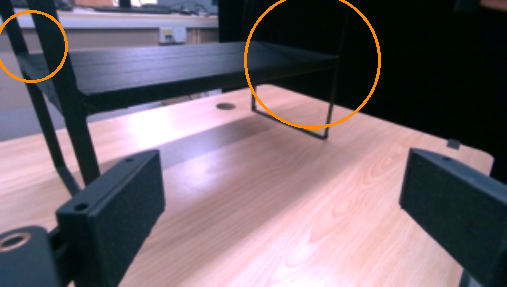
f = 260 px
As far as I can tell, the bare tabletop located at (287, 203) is 34.9 centimetres from the camera.
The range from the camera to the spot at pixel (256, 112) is 63.7 centimetres.
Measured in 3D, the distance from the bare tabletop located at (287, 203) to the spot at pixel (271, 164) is 9.8 centimetres.
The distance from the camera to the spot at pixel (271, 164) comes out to 43.4 centimetres.
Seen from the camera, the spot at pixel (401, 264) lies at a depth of 27.4 centimetres.
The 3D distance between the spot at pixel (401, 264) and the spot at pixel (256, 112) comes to 44.3 centimetres.
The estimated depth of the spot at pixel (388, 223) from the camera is 32.7 centimetres.
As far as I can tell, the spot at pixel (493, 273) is 6.5 centimetres from the camera.
